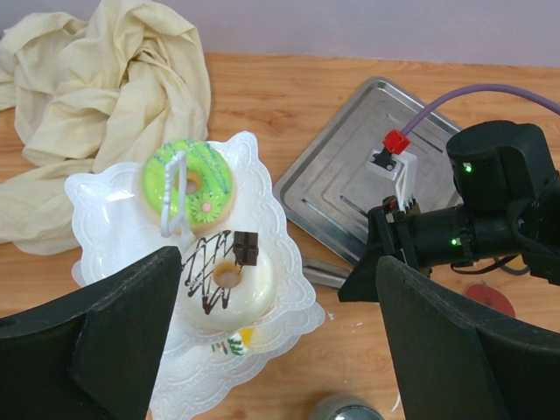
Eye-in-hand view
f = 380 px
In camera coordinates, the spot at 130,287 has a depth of 0.102 m.
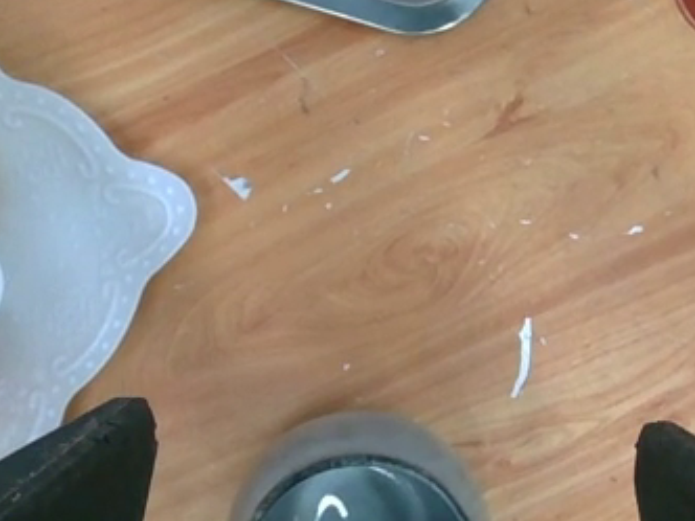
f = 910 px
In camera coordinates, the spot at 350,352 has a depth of 0.373 m.
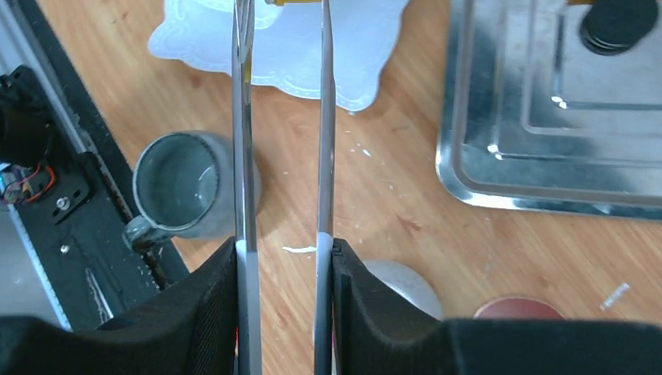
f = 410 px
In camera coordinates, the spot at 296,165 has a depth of 0.383 m.
